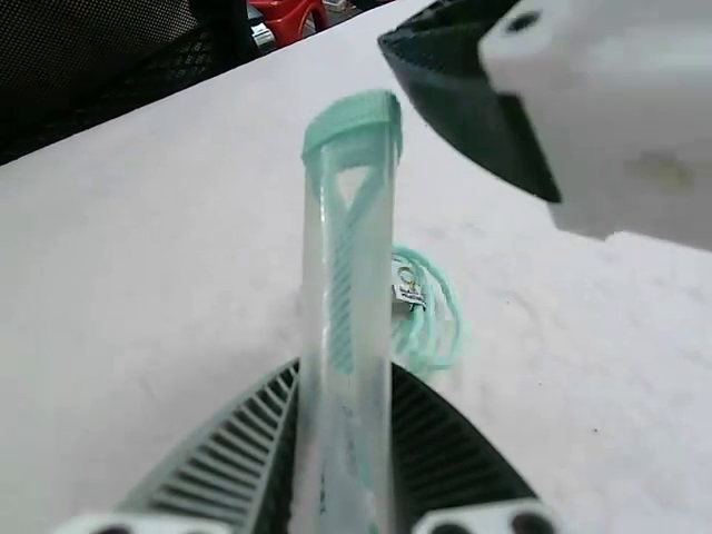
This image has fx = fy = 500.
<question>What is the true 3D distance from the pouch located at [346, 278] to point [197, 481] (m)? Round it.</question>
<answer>around 0.05 metres</answer>
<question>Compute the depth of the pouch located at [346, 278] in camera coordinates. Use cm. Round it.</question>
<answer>around 12 centimetres</answer>
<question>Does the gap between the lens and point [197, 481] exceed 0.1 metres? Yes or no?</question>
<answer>no</answer>
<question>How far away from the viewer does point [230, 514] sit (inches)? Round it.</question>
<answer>around 3 inches</answer>
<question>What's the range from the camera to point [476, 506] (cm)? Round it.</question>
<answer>around 8 centimetres</answer>
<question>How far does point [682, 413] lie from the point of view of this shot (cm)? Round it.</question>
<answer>around 23 centimetres</answer>
